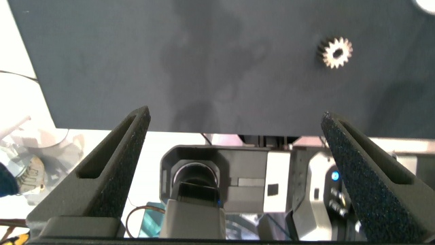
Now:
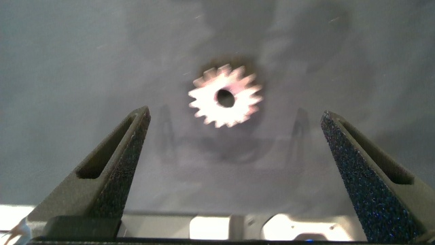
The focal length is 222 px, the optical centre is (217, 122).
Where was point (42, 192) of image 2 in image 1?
[200, 116]
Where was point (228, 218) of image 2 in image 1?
[289, 155]
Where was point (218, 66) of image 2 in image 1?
[330, 41]
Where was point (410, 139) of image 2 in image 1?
[405, 85]
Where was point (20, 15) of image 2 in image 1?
[256, 11]
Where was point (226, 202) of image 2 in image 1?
[307, 125]
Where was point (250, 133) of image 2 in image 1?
[333, 78]
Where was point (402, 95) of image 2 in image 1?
[403, 61]
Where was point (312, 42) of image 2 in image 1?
[371, 33]
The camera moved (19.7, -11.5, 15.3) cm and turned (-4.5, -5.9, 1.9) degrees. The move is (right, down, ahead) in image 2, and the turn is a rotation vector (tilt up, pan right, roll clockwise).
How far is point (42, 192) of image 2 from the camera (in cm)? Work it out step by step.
Match in image 1: (200, 116)
Lens distortion: small
Without the rotation = (200, 116) rotated by (4.5, 5.9, -1.9) degrees = (222, 99)
Parallax in x = 222 - 42 = 180 px
Pixels from centre = 222 - 217 = 5 px
Depth = (focal length * move right - pixels from centre * move ahead) / parallax = (222 * 19.7 - 5 * 15.3) / 180 = (4373.4 - 76.5) / 180 = 4296.9 / 180 = 23.9 cm
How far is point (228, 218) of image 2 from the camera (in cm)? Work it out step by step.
Match in image 1: (289, 155)
Lens distortion: small
Without the rotation = (289, 155) rotated by (4.5, 5.9, -1.9) degrees = (315, 135)
Parallax in x = 315 - 228 = 87 px
Pixels from centre = 315 - 217 = 98 px
Depth = (focal length * move right - pixels from centre * move ahead) / parallax = (222 * 19.7 - 98 * 15.3) / 87 = (4373.4 - 1499.4) / 87 = 2874 / 87 = 33.0 cm
